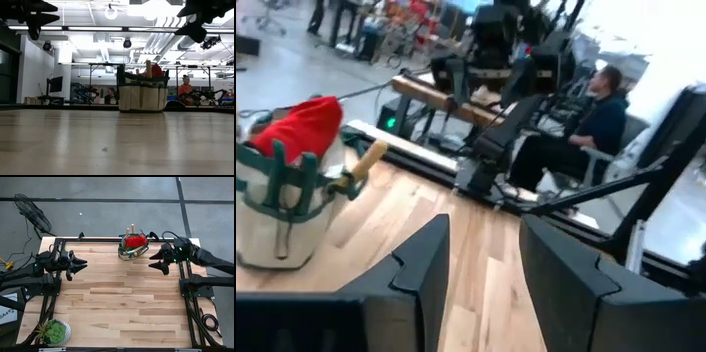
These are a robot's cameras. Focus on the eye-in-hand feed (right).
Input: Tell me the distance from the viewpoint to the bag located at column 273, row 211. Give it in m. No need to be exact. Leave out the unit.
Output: 0.33
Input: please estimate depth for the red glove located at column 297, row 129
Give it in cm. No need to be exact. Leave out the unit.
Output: 38
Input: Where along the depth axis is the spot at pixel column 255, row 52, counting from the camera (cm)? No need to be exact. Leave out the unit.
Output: 398
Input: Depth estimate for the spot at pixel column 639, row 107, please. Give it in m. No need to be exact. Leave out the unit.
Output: 5.20
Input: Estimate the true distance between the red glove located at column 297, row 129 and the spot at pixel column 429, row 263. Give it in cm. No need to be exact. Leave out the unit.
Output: 38
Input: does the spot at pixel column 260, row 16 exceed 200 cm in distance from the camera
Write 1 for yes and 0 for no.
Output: 1
